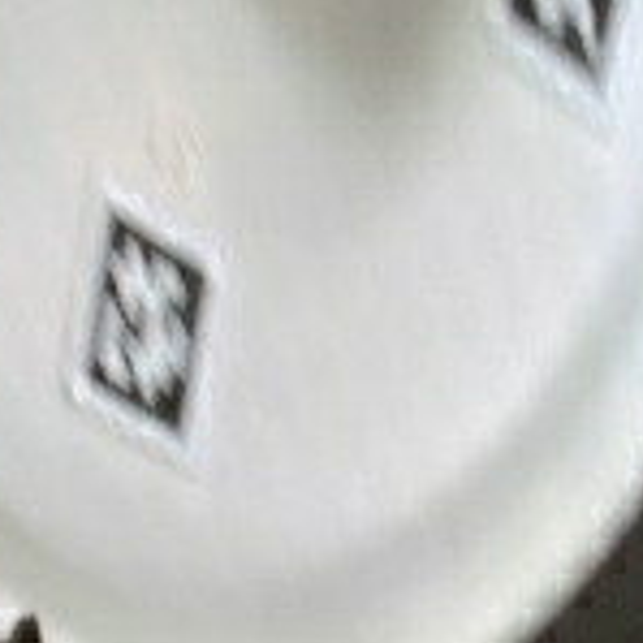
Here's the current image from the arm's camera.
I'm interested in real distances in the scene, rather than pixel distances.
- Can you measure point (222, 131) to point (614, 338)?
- 8.1 centimetres
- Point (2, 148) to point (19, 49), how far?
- 1.1 centimetres
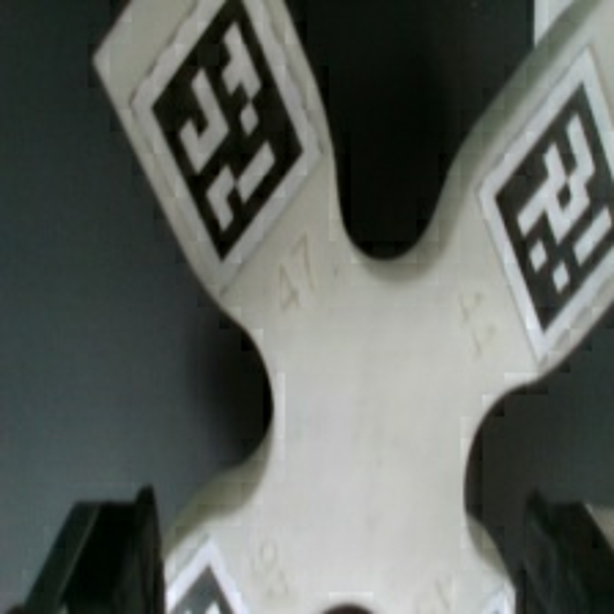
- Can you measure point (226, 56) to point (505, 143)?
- 5.6 centimetres
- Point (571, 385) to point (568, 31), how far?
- 7.0 centimetres
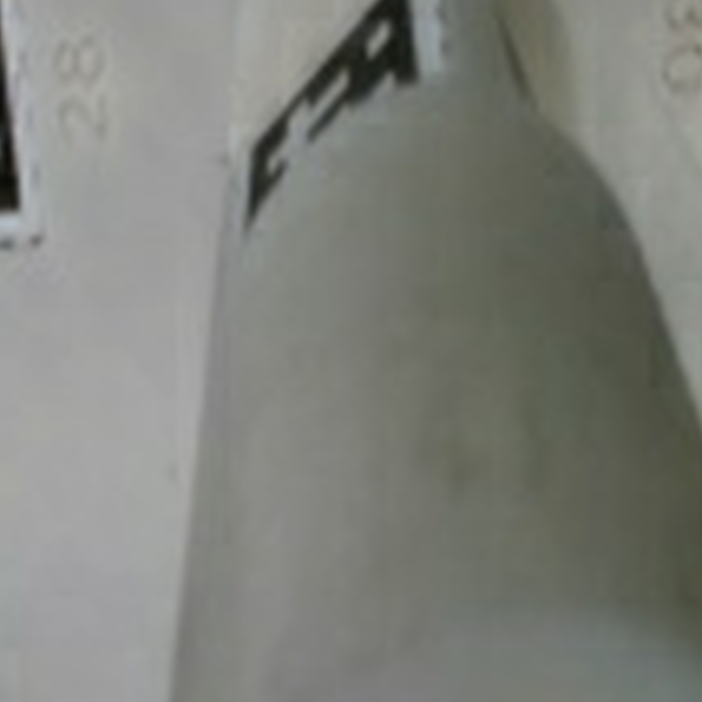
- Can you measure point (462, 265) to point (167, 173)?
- 8.6 centimetres
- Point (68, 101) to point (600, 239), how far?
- 8.9 centimetres
